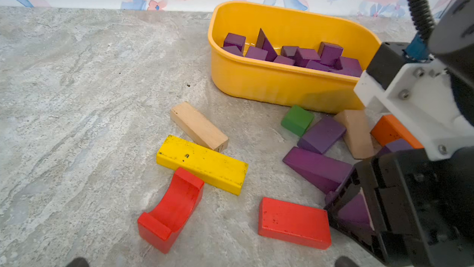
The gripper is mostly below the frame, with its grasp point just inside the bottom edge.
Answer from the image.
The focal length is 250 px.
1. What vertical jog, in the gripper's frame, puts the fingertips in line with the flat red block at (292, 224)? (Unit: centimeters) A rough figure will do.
9 centimeters down.
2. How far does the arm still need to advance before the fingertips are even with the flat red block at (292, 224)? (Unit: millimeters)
Roughly 97 millimeters.
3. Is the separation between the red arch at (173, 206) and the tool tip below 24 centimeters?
Yes.
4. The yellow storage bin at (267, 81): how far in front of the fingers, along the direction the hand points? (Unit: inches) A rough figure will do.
Roughly 9 inches.
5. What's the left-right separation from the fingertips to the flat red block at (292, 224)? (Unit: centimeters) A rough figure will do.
7 centimeters to the right.
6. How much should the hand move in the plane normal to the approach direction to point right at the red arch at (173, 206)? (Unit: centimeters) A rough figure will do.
3 centimeters to the left / 7 centimeters down.
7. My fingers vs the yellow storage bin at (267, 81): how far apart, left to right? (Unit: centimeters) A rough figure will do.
7 centimeters to the right.
